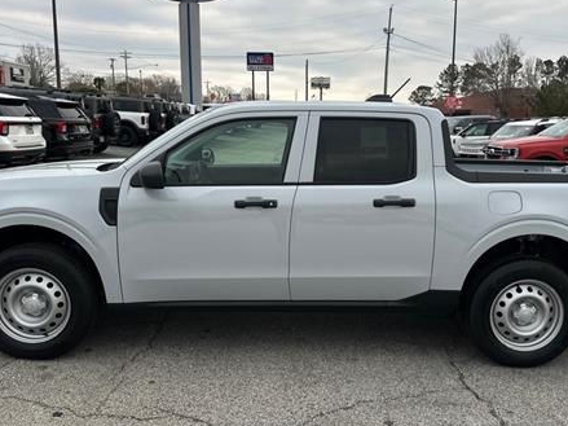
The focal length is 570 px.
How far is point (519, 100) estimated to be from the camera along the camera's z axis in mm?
60301

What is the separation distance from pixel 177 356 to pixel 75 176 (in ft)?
4.62

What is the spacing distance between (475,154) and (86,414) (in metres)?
14.6

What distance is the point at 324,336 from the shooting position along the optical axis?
14.3ft

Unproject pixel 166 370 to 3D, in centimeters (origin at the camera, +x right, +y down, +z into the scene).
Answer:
(-77, 104, 379)

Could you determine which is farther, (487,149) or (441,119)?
(487,149)

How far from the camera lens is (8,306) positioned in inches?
154

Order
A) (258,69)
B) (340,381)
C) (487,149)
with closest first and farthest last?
(340,381), (487,149), (258,69)

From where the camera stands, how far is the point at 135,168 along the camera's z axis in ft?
12.2

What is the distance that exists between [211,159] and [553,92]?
155 ft

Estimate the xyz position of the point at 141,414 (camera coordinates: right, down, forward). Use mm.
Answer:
(-801, 1139, 3244)

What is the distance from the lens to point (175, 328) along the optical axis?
4.51m

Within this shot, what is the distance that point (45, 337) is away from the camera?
12.8 ft

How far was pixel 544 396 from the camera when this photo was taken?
3.43m

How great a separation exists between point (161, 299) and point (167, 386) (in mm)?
566

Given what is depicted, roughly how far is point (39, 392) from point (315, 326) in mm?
2022

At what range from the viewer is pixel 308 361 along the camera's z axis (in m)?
3.91

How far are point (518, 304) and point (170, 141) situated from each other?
2.55 m

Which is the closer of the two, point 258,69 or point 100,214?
point 100,214

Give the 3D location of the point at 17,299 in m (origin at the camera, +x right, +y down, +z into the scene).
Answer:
(-1.79, 0.58, 3.90)

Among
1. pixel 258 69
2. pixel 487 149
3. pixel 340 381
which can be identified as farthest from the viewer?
pixel 258 69

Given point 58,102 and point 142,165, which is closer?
point 142,165

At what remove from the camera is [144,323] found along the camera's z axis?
4621 millimetres
